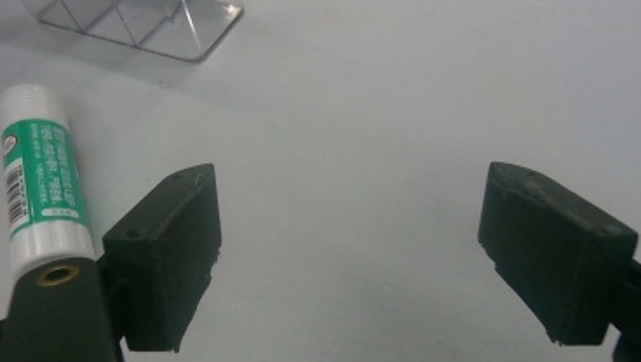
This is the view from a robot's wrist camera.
Is the glue stick at 42,181 nearer than 34 centimetres to the camera or not? Return a boolean.
true

What's the depth to the point at 577,261, in centimetres?
7.1

is the point at 589,183 nearer to camera compared to the point at 11,9
Return a boolean.
true

Work out how far the point at 269,244 is from the camera's viewpoint. (Unit: centimetres)
15.5

is the point at 614,171 closer than 7.7 centimetres to the camera
Return a boolean.
false

